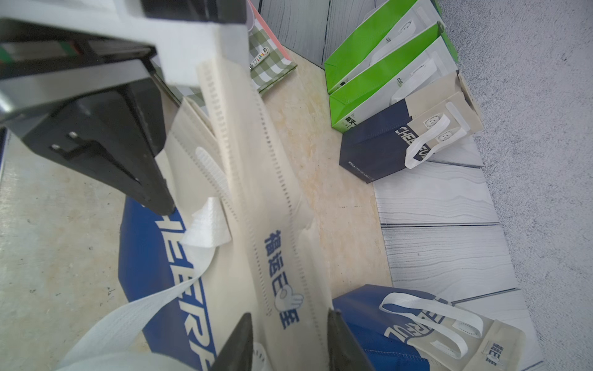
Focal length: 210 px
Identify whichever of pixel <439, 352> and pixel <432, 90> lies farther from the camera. Pixel <432, 90>
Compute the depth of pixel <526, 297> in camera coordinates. ~39.8 cm
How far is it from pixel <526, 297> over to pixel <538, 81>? ~38.6 cm
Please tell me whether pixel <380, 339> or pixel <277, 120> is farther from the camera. Pixel <277, 120>
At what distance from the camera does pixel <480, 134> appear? ~45.9 cm
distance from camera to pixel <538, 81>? ~39.5 cm
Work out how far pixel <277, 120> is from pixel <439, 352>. ~44.1 cm
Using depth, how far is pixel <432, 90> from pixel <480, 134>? ~17.4 cm
